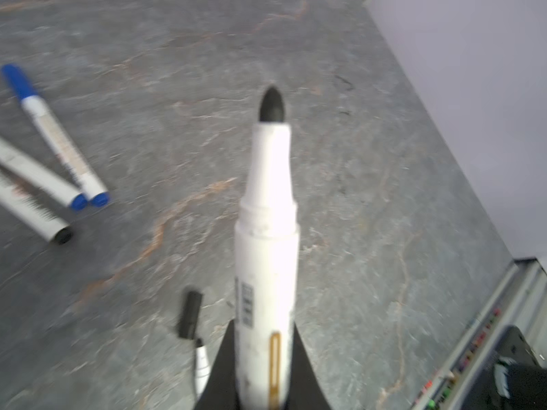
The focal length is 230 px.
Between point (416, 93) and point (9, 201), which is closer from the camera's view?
point (9, 201)

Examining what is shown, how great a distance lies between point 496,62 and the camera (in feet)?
1.597

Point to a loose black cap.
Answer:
(190, 314)

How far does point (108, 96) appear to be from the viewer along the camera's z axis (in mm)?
222

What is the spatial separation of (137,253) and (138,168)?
0.077 m

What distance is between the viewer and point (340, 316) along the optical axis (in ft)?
0.884

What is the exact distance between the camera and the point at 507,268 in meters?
0.472

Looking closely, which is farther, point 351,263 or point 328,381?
point 351,263

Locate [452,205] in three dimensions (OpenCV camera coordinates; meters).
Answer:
(0.327, 0.000, 0.454)

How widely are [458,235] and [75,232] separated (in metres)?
0.547

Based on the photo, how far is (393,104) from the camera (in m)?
0.478

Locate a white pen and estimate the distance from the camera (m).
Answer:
(266, 255), 0.045 m

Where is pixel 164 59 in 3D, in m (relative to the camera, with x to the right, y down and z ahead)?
(-0.131, -0.164, 0.266)

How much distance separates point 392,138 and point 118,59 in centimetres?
43.3

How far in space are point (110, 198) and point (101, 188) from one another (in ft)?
0.042

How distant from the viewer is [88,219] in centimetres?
18.4

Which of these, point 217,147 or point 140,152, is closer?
point 140,152

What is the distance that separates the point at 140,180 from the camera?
21.2 cm

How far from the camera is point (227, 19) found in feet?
1.104
